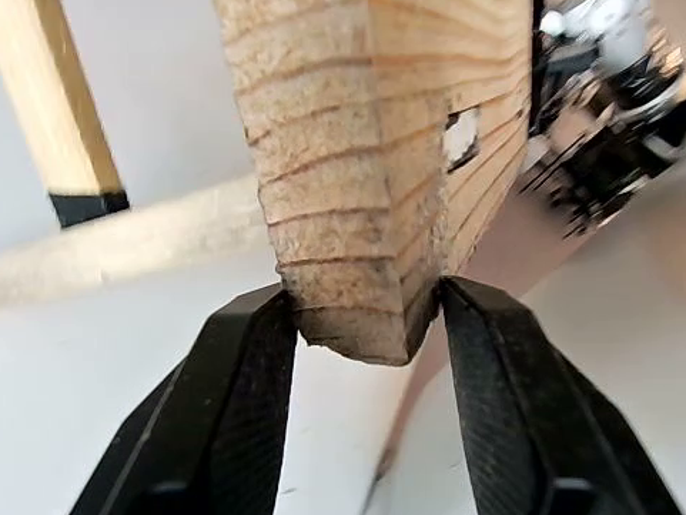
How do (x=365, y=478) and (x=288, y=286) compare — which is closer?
(x=288, y=286)

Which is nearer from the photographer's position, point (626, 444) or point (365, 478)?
point (626, 444)

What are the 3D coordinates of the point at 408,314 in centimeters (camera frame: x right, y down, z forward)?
(1.3, 1.1, 8.3)

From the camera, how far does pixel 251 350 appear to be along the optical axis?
0.070 m

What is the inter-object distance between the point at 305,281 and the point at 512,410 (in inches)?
1.71

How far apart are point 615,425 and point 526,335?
1.6 cm

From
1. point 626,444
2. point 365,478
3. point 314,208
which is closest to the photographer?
point 626,444

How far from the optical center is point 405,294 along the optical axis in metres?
0.081

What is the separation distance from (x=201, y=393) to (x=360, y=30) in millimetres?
58

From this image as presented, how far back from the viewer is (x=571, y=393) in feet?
0.196

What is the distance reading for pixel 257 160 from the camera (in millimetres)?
80

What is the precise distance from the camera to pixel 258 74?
7.4cm

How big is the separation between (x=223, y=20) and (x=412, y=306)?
0.200ft

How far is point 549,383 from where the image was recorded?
0.200ft

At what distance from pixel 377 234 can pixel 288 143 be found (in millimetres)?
22

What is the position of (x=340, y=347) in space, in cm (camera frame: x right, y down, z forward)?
(-0.1, 1.8, 8.8)

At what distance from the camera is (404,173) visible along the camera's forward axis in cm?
7.8

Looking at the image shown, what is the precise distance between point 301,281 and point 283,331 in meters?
0.010

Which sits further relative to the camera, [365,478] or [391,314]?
[365,478]

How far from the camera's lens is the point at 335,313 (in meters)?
0.085

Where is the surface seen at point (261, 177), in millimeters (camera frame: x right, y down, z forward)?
(-15, -15, 81)

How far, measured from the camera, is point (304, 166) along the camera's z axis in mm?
76

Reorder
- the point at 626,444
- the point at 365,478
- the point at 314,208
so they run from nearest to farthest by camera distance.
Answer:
1. the point at 626,444
2. the point at 314,208
3. the point at 365,478
